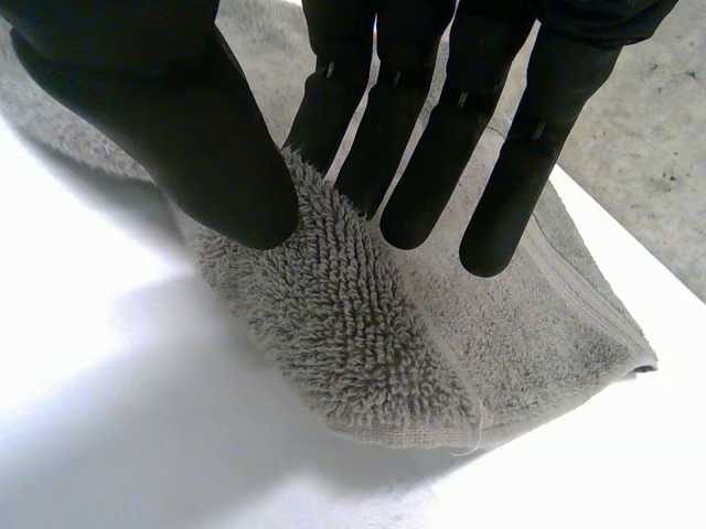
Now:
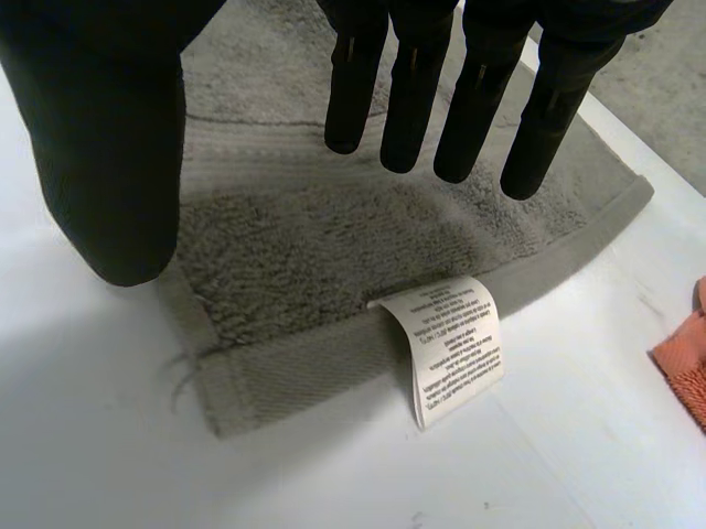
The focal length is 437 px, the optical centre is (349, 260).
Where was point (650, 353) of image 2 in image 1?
out of view
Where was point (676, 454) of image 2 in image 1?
out of view
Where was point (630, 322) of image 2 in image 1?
out of view
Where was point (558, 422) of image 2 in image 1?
out of view
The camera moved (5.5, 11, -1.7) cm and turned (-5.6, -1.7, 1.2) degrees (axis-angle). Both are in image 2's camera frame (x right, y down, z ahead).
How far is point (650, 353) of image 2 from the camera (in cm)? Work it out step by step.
Same point in image 1: out of view, so can't triangulate
Estimated depth ≈ 20.9 cm
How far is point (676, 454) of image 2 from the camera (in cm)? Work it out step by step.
Same point in image 1: out of view, so can't triangulate
Estimated depth ≈ 17.3 cm
